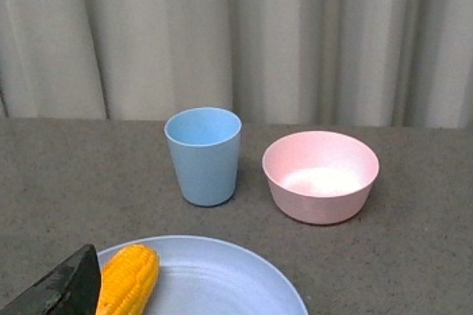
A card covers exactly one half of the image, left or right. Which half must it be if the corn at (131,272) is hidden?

left

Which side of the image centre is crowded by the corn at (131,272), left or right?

left

